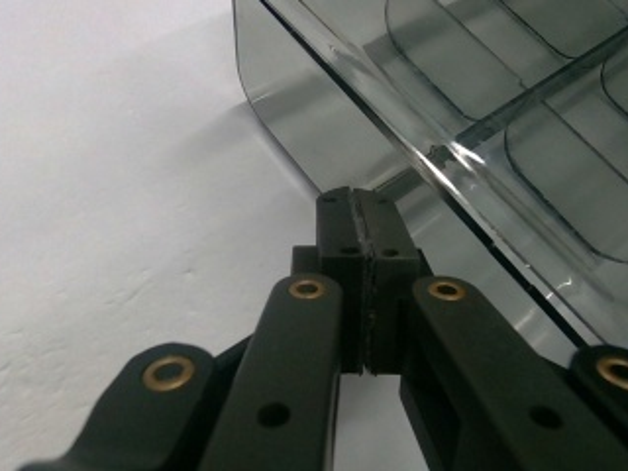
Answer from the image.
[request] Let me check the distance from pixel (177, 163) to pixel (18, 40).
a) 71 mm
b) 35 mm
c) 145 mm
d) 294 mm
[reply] a)
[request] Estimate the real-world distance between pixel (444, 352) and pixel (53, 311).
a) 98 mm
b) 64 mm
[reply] a)
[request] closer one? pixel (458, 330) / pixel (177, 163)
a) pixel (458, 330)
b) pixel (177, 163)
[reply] a)
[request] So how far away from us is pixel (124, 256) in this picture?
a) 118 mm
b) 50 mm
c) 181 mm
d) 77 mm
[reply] a)
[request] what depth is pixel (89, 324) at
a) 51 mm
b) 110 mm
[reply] b)
